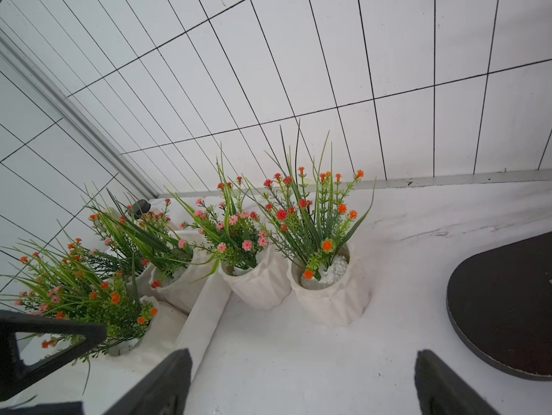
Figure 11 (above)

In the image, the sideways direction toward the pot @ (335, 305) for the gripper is right.
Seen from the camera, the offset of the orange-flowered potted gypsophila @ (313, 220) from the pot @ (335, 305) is 26 mm to the left, 88 mm up and 17 mm back.
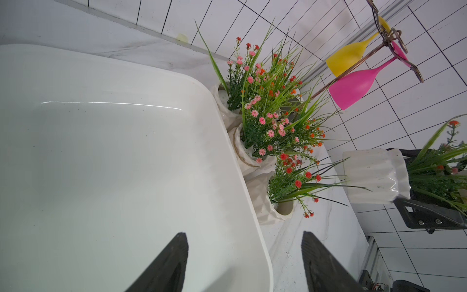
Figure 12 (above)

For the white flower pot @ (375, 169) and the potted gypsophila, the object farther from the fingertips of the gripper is the white flower pot.
